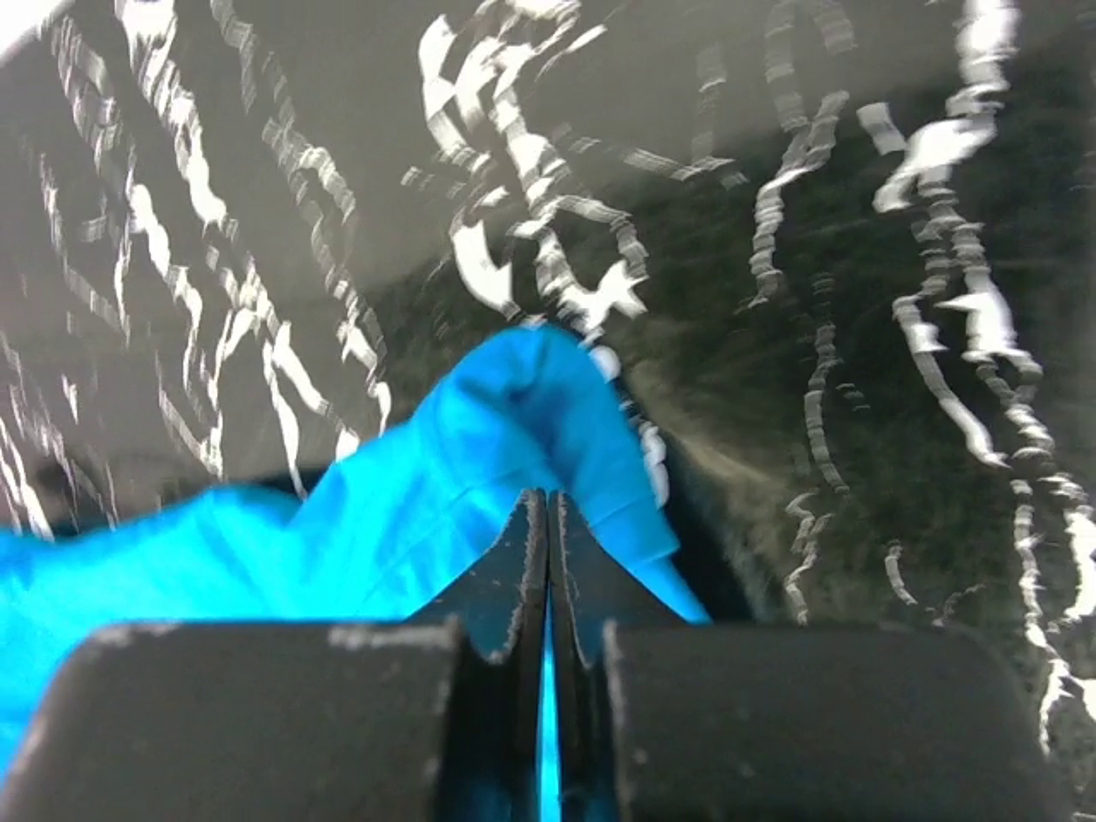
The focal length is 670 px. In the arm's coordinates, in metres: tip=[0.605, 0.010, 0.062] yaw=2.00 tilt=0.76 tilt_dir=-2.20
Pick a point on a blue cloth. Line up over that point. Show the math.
Blue cloth: pixel (405, 512)
Going straight down, the gripper lands at: (601, 465)
Gap right in the image ≈ -0.065 m
Gap up in the image ≈ -0.023 m
Image right, in the arm's axes = (cos(yaw), sin(yaw)) = (cos(2.00), sin(2.00)) = (-0.416, 0.909)
Image up, in the arm's axes = (-sin(yaw), cos(yaw)) = (-0.909, -0.416)
Move = gap right × image right + gap up × image up = -0.065 × (-0.416, 0.909) + (-0.023) × (-0.909, -0.416) = (0.048, -0.050) m
Target = tip + move = (0.605, 0.010) + (0.048, -0.050) = (0.653, -0.040) m
Length of the move = √(0.048² + (-0.050)²) = 0.069 m
Already lined up (within 0.02 m)? 0.069 ≥ 0.02, so no
